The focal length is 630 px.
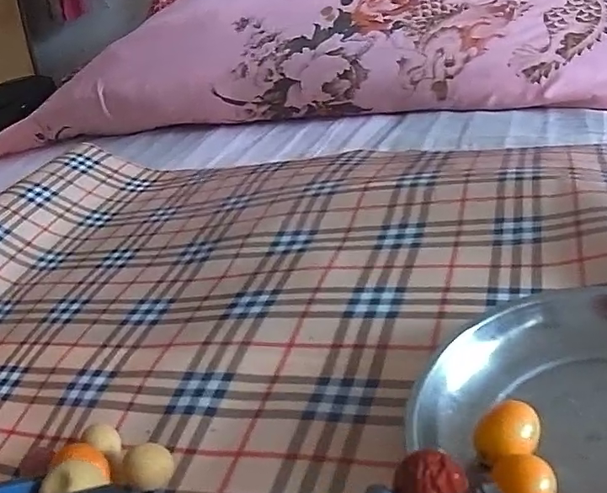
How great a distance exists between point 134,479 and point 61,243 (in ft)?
1.488

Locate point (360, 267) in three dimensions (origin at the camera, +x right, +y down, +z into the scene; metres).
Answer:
(0.045, 0.016, 0.499)

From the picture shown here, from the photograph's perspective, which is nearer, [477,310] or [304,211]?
[477,310]

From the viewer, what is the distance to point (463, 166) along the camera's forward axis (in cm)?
62.0

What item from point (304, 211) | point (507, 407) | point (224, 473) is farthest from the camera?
point (304, 211)

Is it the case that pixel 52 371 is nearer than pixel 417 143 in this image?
Yes

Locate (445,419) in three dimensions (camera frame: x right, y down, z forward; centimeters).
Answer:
(7.5, 9.2, 32.2)

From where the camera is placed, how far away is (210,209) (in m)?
0.700

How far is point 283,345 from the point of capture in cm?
43.1

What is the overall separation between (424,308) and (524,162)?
0.822ft

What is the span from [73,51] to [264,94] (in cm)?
193.0

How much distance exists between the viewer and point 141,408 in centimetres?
40.9

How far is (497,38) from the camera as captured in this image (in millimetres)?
840

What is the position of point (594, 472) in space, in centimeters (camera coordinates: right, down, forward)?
(14.6, 11.3, 27.8)

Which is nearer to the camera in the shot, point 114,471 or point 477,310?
point 114,471

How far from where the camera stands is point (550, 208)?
506 millimetres

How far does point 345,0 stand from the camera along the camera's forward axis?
92.3 cm

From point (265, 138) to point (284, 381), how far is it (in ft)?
1.915

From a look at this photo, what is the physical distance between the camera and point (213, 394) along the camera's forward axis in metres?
0.403

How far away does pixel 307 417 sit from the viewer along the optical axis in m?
0.364

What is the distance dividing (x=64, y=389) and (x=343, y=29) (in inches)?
26.05

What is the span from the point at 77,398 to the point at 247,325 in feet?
0.456

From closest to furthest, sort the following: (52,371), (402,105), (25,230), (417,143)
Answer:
(52,371)
(25,230)
(417,143)
(402,105)
